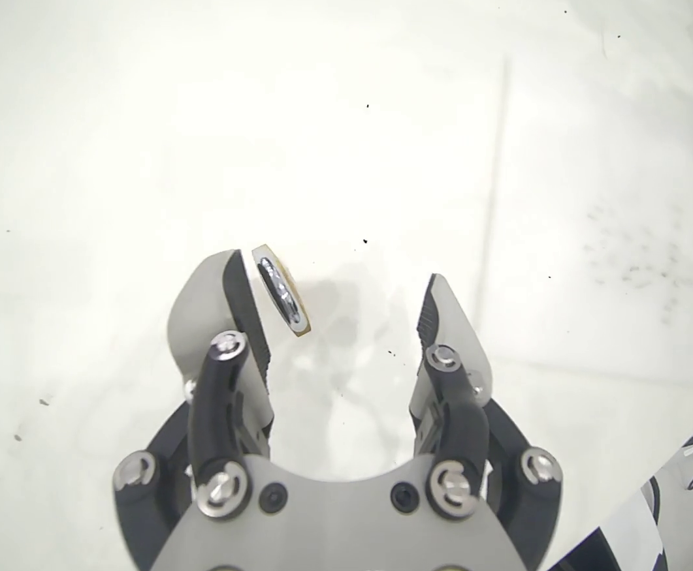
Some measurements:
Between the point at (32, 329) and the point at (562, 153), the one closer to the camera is the point at (32, 329).
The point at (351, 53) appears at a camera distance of 182 millimeters.
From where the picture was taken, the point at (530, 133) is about 201 millimeters away.
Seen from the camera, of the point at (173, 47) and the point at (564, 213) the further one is the point at (564, 213).
